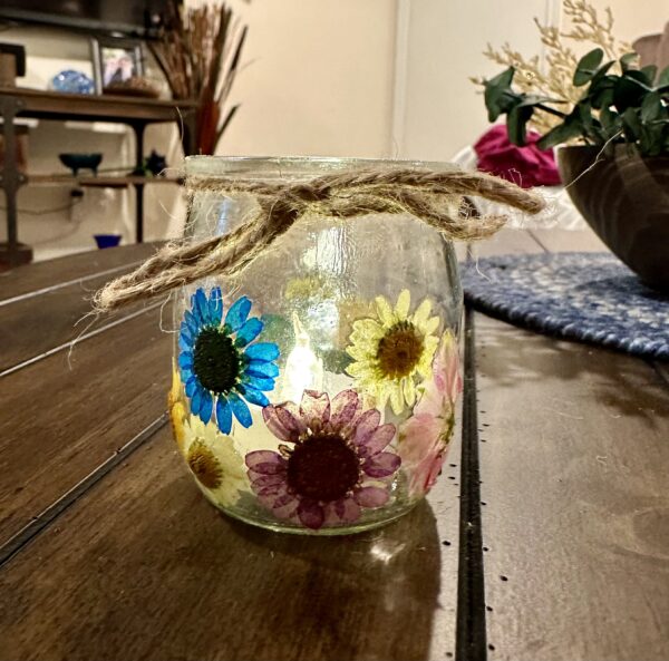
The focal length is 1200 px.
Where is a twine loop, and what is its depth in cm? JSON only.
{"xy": [314, 201], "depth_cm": 27.5}
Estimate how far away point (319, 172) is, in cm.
27.9
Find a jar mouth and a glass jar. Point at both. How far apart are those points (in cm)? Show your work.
Jar mouth: at (297, 165), depth ≈ 27.9 cm
Glass jar: at (317, 360), depth ≈ 29.0 cm
Offset in the image plane ≈ 4.6 cm
Depth offset = 29.0 − 27.9 = 1.1 cm
Straight-line distance = √(offset in the image plane² + depth offset²) = √(4.6² + 1.1²) = 4.7 cm
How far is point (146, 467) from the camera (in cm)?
33.5
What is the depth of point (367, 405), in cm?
28.9
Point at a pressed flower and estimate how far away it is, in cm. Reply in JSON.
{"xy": [432, 420], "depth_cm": 30.1}
